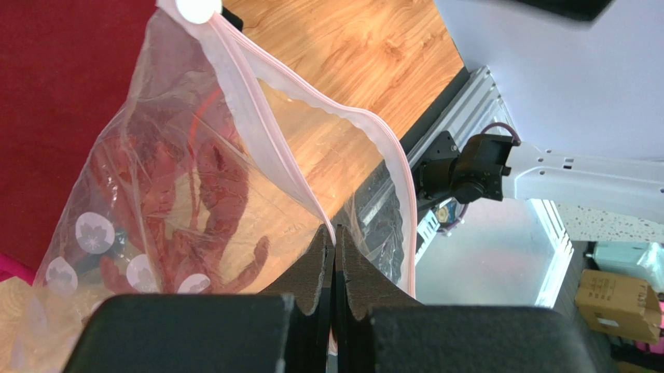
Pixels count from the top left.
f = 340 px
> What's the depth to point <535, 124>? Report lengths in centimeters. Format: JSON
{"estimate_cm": 72.6}
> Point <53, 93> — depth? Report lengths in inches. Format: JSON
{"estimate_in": 10.2}
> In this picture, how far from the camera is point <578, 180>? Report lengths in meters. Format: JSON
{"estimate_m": 0.387}
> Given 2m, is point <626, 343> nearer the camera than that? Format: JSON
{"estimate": false}
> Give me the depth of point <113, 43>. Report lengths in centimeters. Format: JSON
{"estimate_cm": 28.0}
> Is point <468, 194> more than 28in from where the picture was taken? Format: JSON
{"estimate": false}
